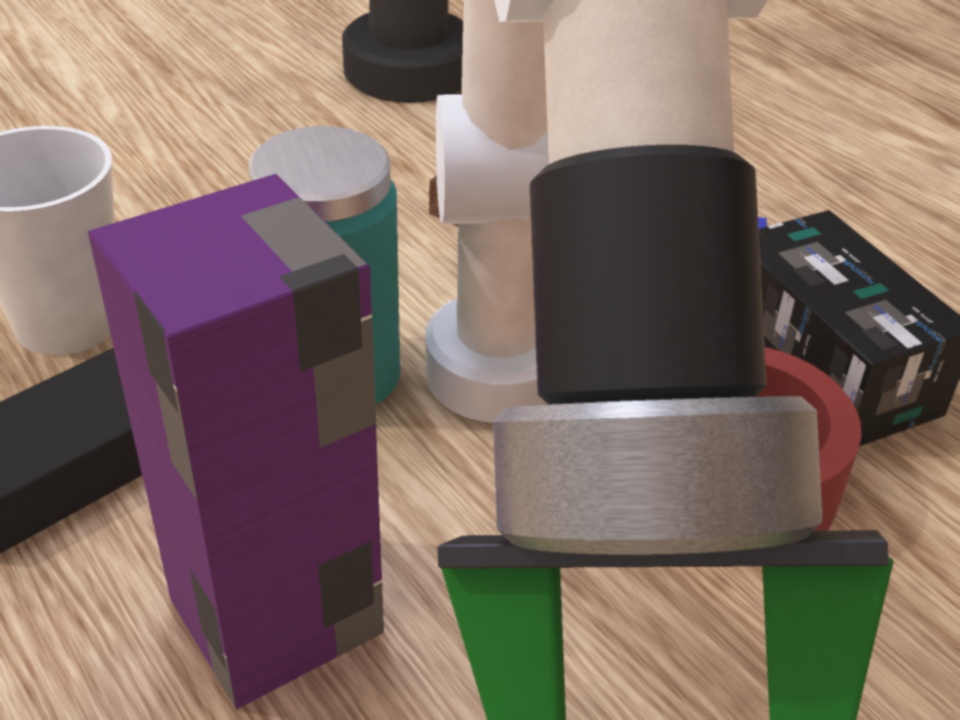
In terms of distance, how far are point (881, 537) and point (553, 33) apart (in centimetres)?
14.5

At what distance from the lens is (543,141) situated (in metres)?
0.534

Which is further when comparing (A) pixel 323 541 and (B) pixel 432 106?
(B) pixel 432 106

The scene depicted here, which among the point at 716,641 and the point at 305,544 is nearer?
the point at 305,544

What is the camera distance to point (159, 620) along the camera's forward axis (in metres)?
0.523

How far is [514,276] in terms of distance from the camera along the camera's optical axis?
0.580m

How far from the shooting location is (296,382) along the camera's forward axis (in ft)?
1.317

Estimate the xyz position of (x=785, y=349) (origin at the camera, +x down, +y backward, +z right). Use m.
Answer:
(-0.006, -0.640, 0.167)

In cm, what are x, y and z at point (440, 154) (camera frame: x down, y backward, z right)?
(-9.7, -55.4, -1.9)

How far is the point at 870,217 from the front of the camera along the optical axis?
0.790m

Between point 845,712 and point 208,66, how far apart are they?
0.784m

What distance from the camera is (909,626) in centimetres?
53.2

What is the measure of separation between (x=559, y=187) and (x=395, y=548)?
1.027 feet

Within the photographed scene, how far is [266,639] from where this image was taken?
1.553ft

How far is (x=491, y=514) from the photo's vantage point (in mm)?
577

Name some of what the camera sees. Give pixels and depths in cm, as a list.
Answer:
- box [252, 424]: 40.1 cm

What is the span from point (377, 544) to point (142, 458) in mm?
100

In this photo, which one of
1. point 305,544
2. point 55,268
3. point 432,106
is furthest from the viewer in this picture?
point 432,106
